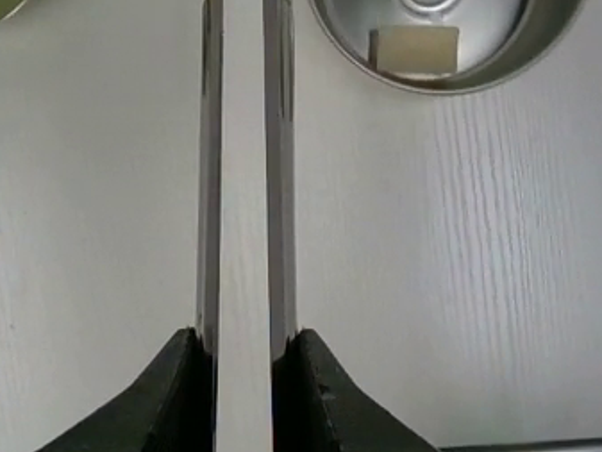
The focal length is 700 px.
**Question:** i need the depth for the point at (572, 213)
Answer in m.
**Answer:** Around 0.348 meters

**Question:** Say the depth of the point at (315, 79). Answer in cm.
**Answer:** Around 34.7 centimeters

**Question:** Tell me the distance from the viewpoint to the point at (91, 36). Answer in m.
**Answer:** Around 0.350 meters

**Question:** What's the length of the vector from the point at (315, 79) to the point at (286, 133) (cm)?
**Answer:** Around 3.0 centimeters

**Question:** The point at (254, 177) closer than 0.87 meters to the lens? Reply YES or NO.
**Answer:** YES

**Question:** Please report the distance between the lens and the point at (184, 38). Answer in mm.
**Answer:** Around 348 millimeters

